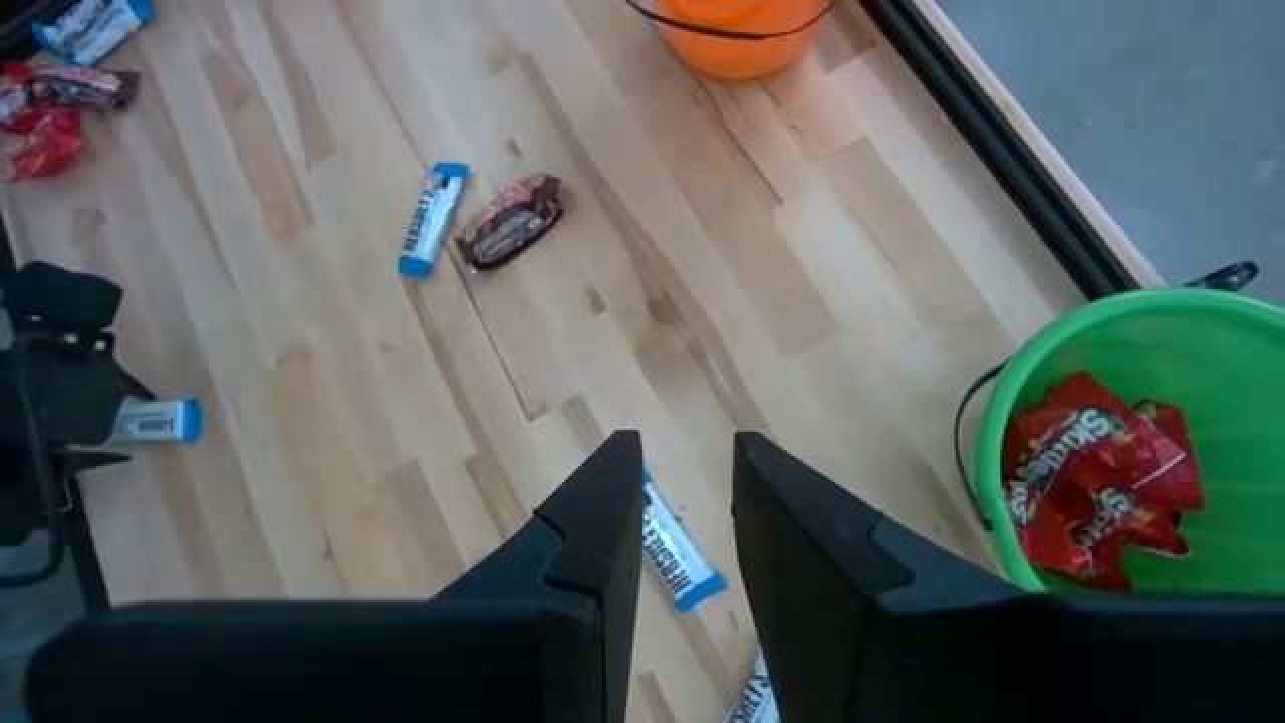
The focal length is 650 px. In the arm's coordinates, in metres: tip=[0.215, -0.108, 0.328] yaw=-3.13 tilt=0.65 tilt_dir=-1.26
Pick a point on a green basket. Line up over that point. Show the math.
Green basket: at (1179, 344)
Spot straight below the gripper: (767, 511)
Error right in the picture ≈ 0.203 m
Error up in the picture ≈ 0.076 m
Picture right, in the arm's axes = (cos(yaw), sin(yaw)) = (cos(-3.13), sin(-3.13)) = (-1.000, -0.012)
Picture up, in the arm's axes = (-sin(yaw), cos(yaw)) = (0.012, -1.000)
Move = error right × picture right + error up × picture up = 0.203 × (-1.000, -0.012) + 0.076 × (0.012, -1.000) = (-0.202, -0.078) m
Target = tip + move = (0.215, -0.108) + (-0.202, -0.078) = (0.013, -0.186) m
Distance to move = √((-0.202)² + (-0.078)²) = 0.217 m
Lined up before the move (within 0.02 m)? 0.217 ≥ 0.02, so no
